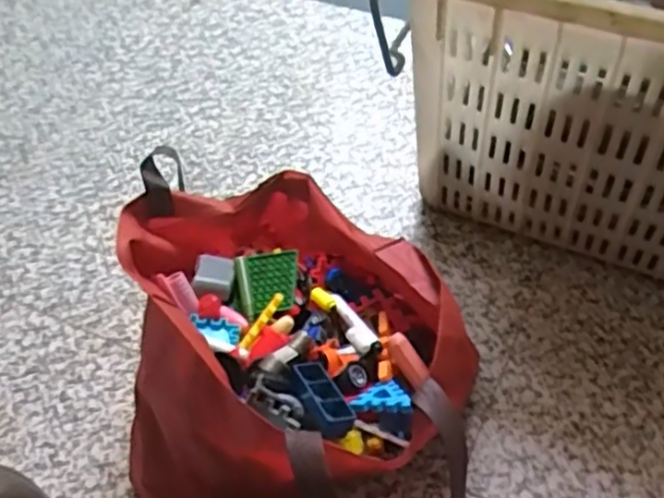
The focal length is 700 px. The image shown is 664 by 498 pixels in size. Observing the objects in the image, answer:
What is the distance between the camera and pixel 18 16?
151.7 centimetres

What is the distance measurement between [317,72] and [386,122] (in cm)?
18.6

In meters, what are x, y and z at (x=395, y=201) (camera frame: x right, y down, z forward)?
(0.094, -0.068, 1.027)

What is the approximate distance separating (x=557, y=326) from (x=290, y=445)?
1.636 feet

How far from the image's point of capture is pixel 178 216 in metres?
0.714

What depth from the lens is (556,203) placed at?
0.842 m

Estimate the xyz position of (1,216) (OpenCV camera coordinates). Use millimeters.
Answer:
(-496, -47, 1065)

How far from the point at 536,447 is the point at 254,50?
890 mm

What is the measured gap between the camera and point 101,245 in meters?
1.009

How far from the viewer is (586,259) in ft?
3.018

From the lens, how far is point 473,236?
970 mm

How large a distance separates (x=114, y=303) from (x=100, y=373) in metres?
0.109

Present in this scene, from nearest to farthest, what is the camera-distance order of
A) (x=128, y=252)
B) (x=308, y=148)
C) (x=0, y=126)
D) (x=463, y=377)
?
(x=463, y=377)
(x=128, y=252)
(x=308, y=148)
(x=0, y=126)

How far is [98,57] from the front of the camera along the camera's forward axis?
1.367 m

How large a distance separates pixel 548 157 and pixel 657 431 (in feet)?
1.083

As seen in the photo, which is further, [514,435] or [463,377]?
[514,435]

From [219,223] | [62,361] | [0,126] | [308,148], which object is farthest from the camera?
[0,126]

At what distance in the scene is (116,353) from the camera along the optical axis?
2.880 ft

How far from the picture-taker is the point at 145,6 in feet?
4.773

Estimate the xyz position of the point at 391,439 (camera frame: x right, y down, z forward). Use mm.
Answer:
(48, 153, 550)

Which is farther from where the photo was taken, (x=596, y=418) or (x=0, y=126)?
(x=0, y=126)

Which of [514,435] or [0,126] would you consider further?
[0,126]

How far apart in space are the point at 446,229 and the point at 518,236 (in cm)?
10.0
